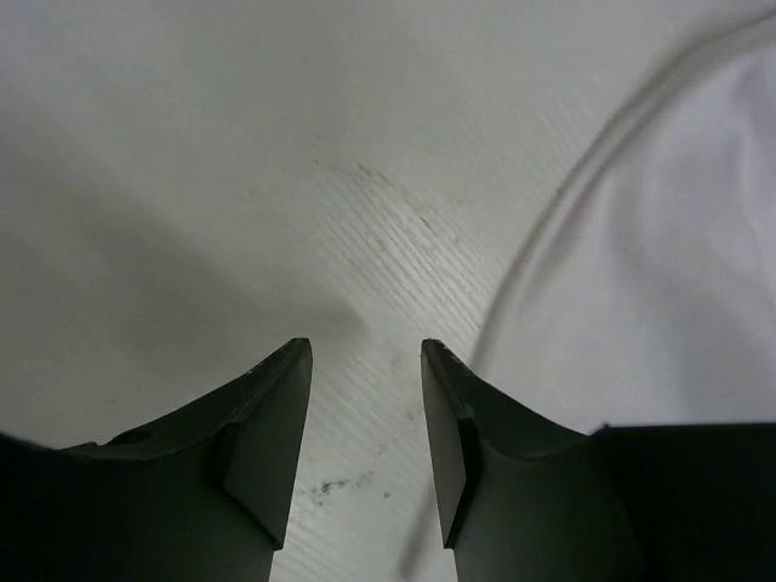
gripper advance to level with the white cloth @ 634,312 (cm) ... 5.2
